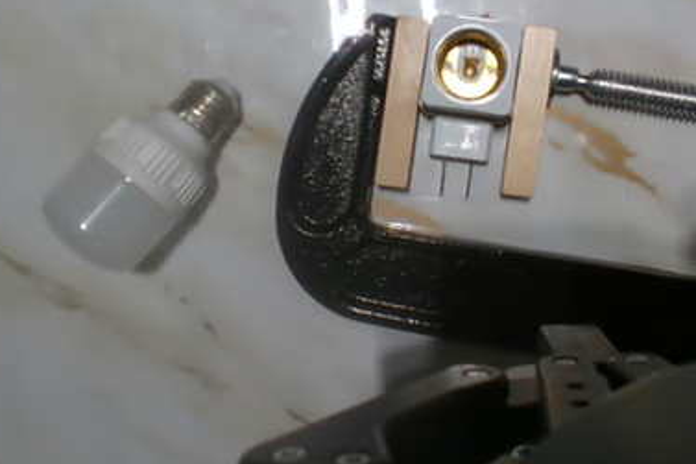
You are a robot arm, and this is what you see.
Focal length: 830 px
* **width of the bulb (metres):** 0.047
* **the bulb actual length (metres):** 0.096
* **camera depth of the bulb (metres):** 0.343
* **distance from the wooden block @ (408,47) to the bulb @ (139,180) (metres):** 0.126
